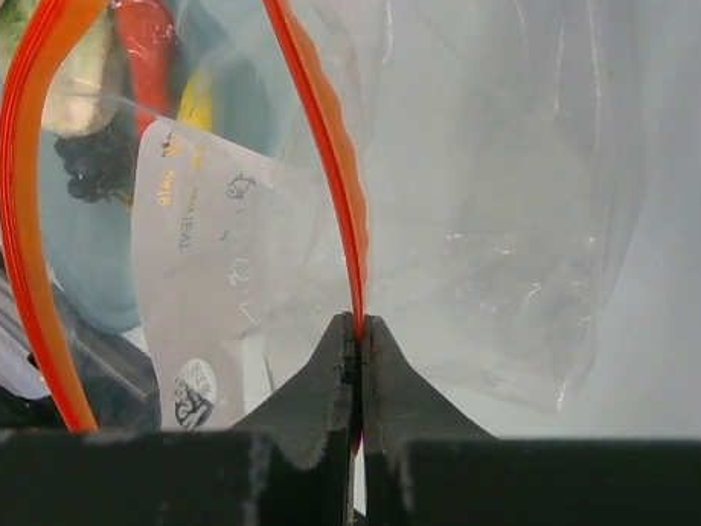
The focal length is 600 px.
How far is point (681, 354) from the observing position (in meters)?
0.277

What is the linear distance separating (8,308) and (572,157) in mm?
691

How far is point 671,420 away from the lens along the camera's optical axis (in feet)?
0.932

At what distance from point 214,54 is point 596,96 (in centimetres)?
27.4

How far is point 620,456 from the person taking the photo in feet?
0.110

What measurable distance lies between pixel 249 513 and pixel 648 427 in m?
0.308

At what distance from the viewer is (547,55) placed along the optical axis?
11.62 inches

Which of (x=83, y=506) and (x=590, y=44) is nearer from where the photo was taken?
(x=83, y=506)

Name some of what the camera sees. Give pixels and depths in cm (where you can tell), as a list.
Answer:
- white printed label (198,285)
- bag (511,192): 31.8 cm
- zipper (329,148)

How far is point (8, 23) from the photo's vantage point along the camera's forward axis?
1.377 feet

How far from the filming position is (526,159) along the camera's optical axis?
310 mm

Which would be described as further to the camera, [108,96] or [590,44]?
[108,96]

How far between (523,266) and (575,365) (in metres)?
0.058

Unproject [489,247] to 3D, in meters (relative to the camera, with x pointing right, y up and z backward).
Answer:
(0.078, 0.009, -0.331)

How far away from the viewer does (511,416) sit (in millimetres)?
338

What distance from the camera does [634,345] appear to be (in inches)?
11.40

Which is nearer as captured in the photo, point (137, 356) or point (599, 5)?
point (599, 5)

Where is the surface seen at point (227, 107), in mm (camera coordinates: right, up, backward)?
(-87, 111, -426)
